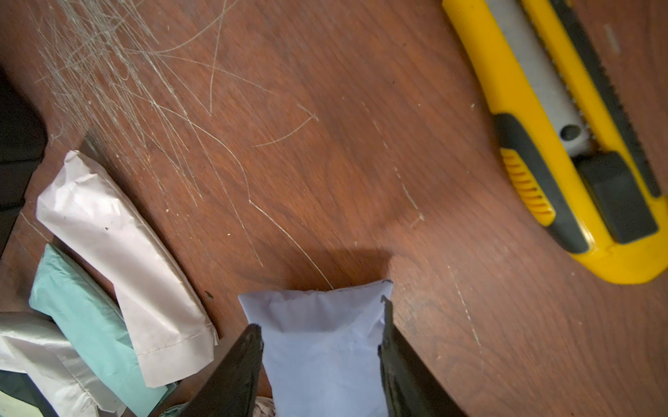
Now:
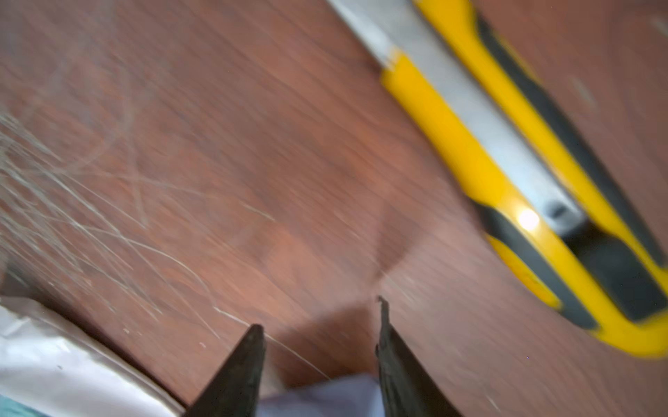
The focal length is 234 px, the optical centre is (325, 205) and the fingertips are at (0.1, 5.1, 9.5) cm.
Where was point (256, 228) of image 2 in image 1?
[303, 127]
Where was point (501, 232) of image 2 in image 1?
[515, 143]
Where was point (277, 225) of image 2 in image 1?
[322, 128]
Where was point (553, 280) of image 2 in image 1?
[552, 190]
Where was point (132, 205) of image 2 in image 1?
[204, 91]
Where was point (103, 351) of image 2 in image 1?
[144, 223]
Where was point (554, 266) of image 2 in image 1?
[556, 177]
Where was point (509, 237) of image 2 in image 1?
[520, 144]
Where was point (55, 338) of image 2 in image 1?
[112, 197]
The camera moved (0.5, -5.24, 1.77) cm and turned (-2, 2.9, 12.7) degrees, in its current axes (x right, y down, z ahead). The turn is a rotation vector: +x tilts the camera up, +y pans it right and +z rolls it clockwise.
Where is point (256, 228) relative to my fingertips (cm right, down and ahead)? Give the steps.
In image 1: (303, 127)
Lens distortion: small
Corrected for the turn = (303, 127) rotated by (2, -2.9, -12.7) degrees = (273, 125)
Disparity in y = 125 - 228 = -103 px
Pixels from centre = 125 - 205 = -80 px
Depth = (focal length * move down - pixels from centre * move ahead) / disparity = (234 * (-5.24) - (-80) * 1.77) / (-103) = (-1226.16 - (-141.6)) / (-103) = -1084.56 / (-103) = 10.5 cm
Right of the camera = (x - centre x) * depth / focal length = (256 - 325) * 10.5 / 234 = -3.1 cm
Down from the camera = (y - centre y) * depth / focal length = (228 - 205) * 10.5 / 234 = 1.0 cm
Offset = (right, down, depth) - fingertips = (-3.1, 1.0, 10.5) - (0.1, 5.1, 9.5) = (-3.2, -4.1, 1.0) cm
Between the fingers? no
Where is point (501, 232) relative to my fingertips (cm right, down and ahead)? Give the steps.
In image 1: (515, 143)
Lens distortion: small
Corrected for the turn = (515, 143) rotated by (2, -2.9, -12.7) degrees = (480, 99)
Disparity in y = 99 - 232 = -133 px
Pixels from centre = 99 - 205 = -106 px
Depth = (focal length * move down - pixels from centre * move ahead) / disparity = (234 * (-5.24) - (-106) * 1.77) / (-133) = (-1226.16 - (-187.62)) / (-133) = -1038.54 / (-133) = 7.8 cm
Right of the camera = (x - centre x) * depth / focal length = (501 - 325) * 7.8 / 234 = 5.9 cm
Down from the camera = (y - centre y) * depth / focal length = (232 - 205) * 7.8 / 234 = 0.9 cm
Offset = (right, down, depth) - fingertips = (5.9, 0.9, 7.8) - (0.1, 5.1, 9.5) = (5.8, -4.2, -1.7) cm
Between the fingers? no
